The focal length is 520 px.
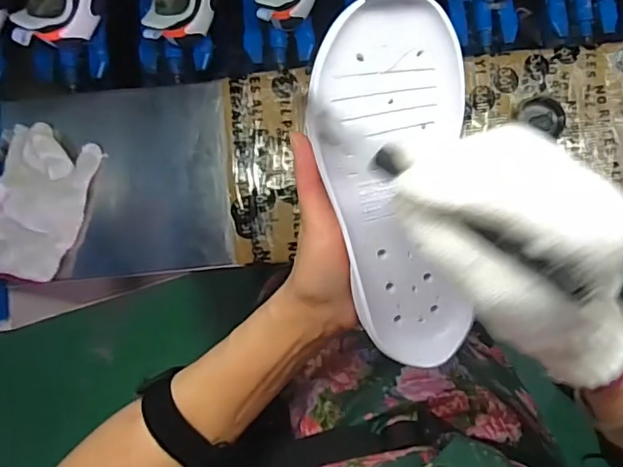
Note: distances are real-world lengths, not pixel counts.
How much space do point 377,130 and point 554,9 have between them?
0.514 m

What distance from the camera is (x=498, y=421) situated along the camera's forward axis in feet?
1.288

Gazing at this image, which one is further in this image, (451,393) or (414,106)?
(451,393)

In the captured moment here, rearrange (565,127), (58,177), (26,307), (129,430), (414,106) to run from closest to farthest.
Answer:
(414,106) < (129,430) < (565,127) < (58,177) < (26,307)

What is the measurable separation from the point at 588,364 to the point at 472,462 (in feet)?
0.284

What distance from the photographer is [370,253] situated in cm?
31.8

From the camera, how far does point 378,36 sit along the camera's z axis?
0.272 m

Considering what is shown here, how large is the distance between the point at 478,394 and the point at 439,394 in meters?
0.033

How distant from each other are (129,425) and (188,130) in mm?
413

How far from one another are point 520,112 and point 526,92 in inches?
1.14

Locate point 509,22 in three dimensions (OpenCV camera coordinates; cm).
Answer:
(27.2, -29.0, 65.1)

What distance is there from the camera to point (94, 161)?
691mm

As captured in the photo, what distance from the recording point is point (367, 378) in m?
0.419

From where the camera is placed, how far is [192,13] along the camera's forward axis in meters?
0.645

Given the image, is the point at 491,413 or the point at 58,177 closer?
the point at 491,413

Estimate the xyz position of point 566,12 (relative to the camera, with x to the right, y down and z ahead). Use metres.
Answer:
(0.349, -0.301, 0.636)

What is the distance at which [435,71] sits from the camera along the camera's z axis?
0.282m

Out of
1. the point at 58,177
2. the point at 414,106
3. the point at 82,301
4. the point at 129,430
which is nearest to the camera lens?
the point at 414,106

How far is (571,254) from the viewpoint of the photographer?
199mm

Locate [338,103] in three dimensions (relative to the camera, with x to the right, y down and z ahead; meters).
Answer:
(0.017, -0.074, 0.288)

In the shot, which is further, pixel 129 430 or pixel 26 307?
pixel 26 307

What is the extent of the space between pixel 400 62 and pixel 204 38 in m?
0.486

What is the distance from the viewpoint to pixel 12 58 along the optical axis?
0.728 metres
